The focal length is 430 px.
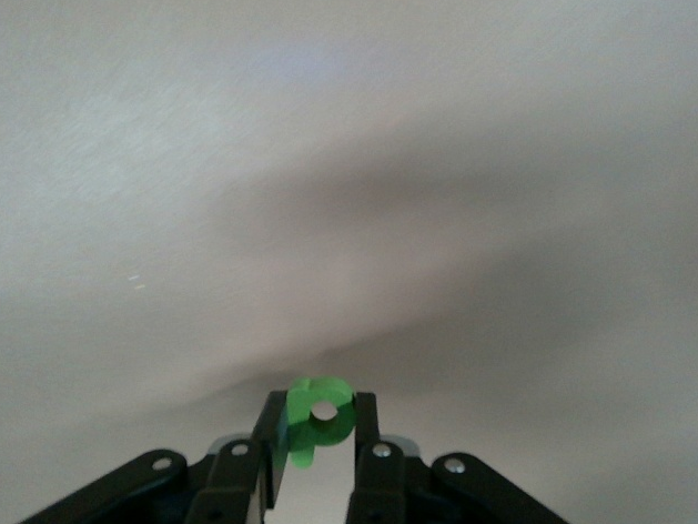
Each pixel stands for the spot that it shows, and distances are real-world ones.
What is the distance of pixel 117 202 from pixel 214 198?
3.8 centimetres

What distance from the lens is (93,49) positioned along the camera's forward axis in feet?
0.511

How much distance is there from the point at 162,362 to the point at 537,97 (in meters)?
0.189

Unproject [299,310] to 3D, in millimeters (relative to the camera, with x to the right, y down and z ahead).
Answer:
(-21, 20, 182)

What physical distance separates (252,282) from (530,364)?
129 millimetres

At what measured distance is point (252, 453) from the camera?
4.60 inches

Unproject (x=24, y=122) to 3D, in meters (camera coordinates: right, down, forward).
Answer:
(-0.121, -0.052, 0.160)

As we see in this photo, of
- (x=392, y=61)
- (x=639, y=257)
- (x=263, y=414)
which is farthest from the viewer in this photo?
(x=639, y=257)

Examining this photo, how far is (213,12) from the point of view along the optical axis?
0.155 meters

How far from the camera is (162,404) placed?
0.188m

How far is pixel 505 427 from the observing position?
7.87 inches

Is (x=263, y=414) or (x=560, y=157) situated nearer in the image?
(x=263, y=414)

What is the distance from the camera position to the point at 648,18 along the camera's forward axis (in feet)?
0.534

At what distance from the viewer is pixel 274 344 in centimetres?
18.5

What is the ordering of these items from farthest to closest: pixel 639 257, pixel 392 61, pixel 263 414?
pixel 639 257 → pixel 392 61 → pixel 263 414

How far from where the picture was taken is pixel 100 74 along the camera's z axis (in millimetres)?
158

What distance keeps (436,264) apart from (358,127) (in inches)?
2.53

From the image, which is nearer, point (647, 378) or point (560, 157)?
point (560, 157)

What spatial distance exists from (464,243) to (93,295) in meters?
0.154

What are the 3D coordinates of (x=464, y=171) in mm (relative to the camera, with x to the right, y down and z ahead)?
(47, -36, 172)

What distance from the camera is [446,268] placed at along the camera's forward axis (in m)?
0.181

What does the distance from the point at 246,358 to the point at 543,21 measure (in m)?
0.179
